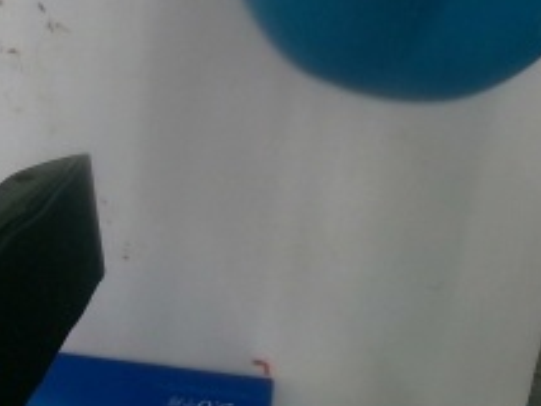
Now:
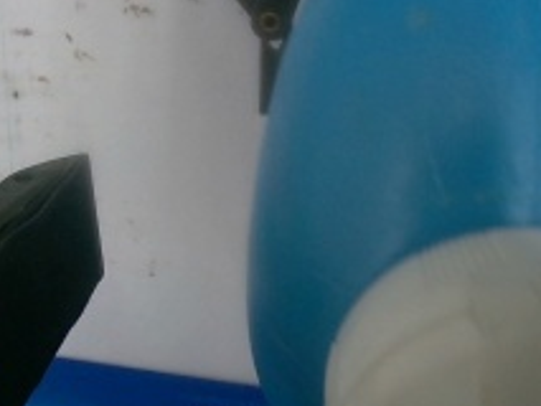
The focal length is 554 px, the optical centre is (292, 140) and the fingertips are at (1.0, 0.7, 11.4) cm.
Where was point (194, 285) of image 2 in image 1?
[171, 269]
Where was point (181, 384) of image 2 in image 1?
[155, 373]
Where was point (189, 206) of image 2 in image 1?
[166, 185]
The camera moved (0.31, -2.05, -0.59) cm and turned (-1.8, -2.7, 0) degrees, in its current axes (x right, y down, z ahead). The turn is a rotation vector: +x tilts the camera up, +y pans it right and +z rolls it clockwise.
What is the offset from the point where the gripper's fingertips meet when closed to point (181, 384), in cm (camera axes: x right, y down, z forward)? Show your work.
Same point in image 1: (155, 373)
Lens distortion: small
With the camera's turn undone = (155, 373) rotated by (1.8, 2.7, 0) degrees = (184, 350)
Shift in y = 350 − 384 = -34 px
Pixels from centre = 350 − 140 = 210 px
Depth = (focal length × move down − pixels from centre × move ahead) / shift = (554 × (-2.05) − 210 × (-0.59)) / (-34) = (-1135.7 − (-123.9)) / (-34) = -1011.8 / (-34) = 29.8 cm
Right of the camera = (x − centre x) × depth / focal length = (181 − 292) × 29.8 / 554 = -6.0 cm
Down from the camera = (y − centre y) × depth / focal length = (384 − 140) × 29.8 / 554 = 13.1 cm
Offset = (right, down, depth) − fingertips = (-6.0, 13.1, 29.8) − (1.0, 0.7, 11.4) = (-7.0, 12.4, 18.4) cm
If I closed now, would that point be between the fingertips? no
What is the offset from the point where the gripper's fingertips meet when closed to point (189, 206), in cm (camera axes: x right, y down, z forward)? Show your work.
Same point in image 1: (166, 185)
Lens distortion: small
With the camera's turn undone = (166, 185) rotated by (1.8, 2.7, 0) degrees = (193, 167)
Shift in y = 167 − 206 = -39 px
Pixels from centre = 167 − 140 = 27 px
Depth = (focal length × move down − pixels from centre × move ahead) / shift = (554 × (-2.05) − 27 × (-0.59)) / (-39) = (-1135.7 − (-15.93)) / (-39) = -1119.77 / (-39) = 28.7 cm
Right of the camera = (x − centre x) × depth / focal length = (189 − 292) × 28.7 / 554 = -5.3 cm
Down from the camera = (y − centre y) × depth / focal length = (206 − 140) × 28.7 / 554 = 3.4 cm
Offset = (right, down, depth) − fingertips = (-5.3, 3.4, 28.7) − (1.0, 0.7, 11.4) = (-6.3, 2.7, 17.3) cm
If I closed now, would that point be between the fingertips? no
